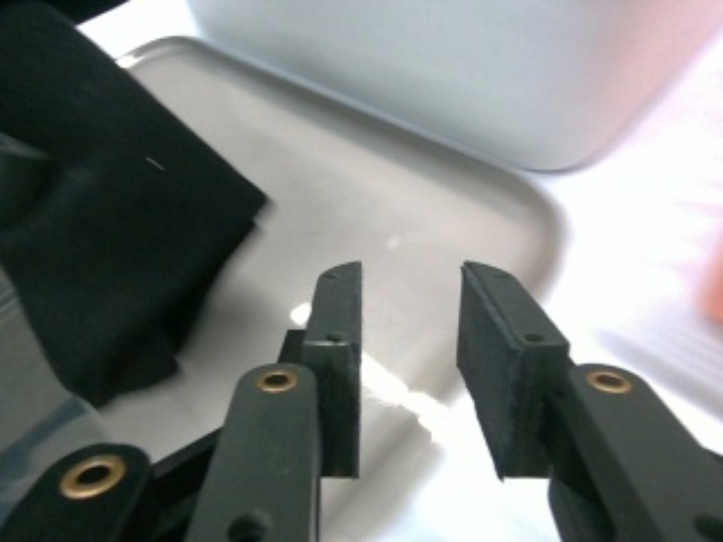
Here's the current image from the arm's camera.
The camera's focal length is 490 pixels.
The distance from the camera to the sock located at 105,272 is 13.9 centimeters.
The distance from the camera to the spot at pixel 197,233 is 14.0 centimeters.
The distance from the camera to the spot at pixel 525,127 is 18.3 centimeters.
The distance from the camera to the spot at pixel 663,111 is 20.9 centimeters.
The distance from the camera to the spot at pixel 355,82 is 23.9 centimeters.
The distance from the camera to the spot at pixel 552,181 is 19.7 centimeters.
